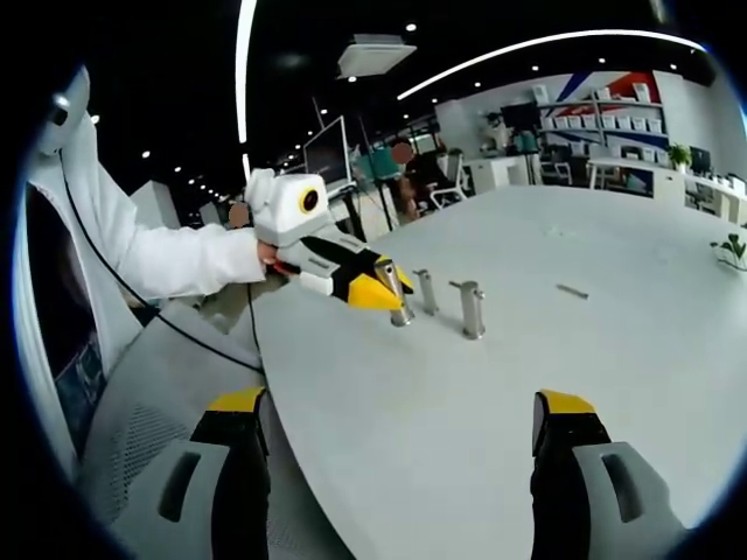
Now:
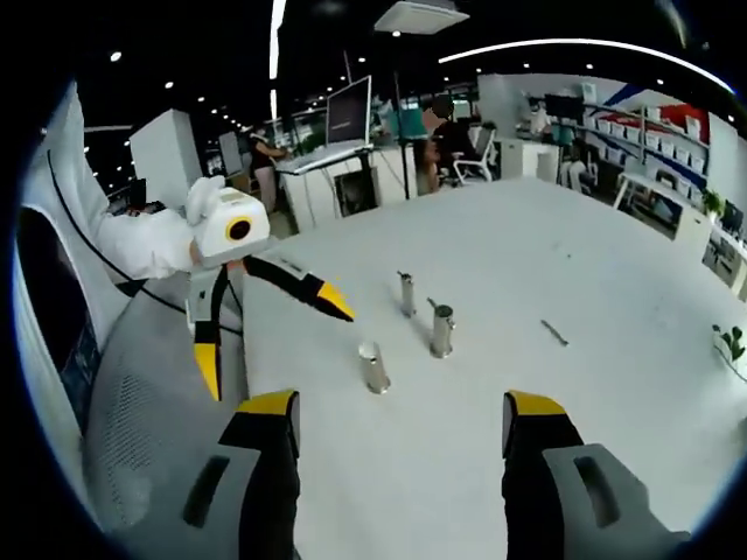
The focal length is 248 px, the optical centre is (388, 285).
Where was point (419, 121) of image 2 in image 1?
[390, 160]
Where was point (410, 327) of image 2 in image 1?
[436, 320]
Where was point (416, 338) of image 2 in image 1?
[445, 327]
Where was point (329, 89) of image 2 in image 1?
[297, 146]
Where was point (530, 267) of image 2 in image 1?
[530, 250]
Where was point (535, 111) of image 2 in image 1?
[495, 126]
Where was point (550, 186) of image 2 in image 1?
[526, 187]
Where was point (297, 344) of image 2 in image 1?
[324, 363]
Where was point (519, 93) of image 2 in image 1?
[477, 114]
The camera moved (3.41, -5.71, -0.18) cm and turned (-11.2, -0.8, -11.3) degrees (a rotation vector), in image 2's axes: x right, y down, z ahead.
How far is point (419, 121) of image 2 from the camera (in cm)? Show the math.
Match in image 1: (390, 160)
Lens distortion: too large to triangulate
Depth by eye ≈ 164.2 cm
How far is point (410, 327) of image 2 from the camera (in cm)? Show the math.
Match in image 1: (436, 320)
Lens distortion: small
With the camera's turn undone = (436, 320) rotated by (11.2, 0.8, 11.3) degrees = (436, 281)
Parallax in y = 281 − 327 = -46 px
Pixels from centre = 281 − 285 = -4 px
Depth = (focal length × move down − pixels from centre × move ahead) ÷ parallax = (248 × (-5.71) − (-4) × (-0.18)) ÷ (-46) = (-1416.08 − 0.72) ÷ (-46) = -1416.8 ÷ (-46) = 30.8 cm
